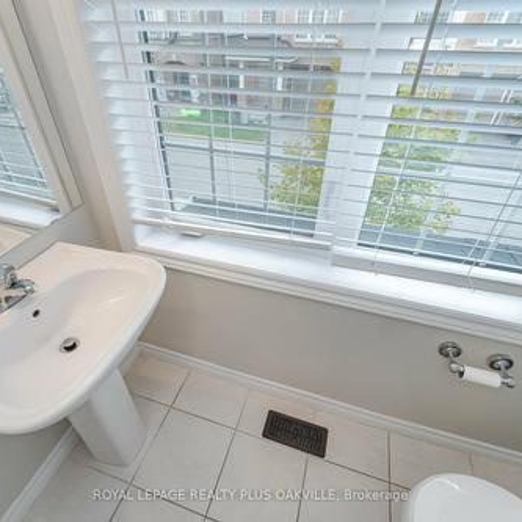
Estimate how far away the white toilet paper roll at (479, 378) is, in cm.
88.8
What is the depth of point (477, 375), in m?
0.931
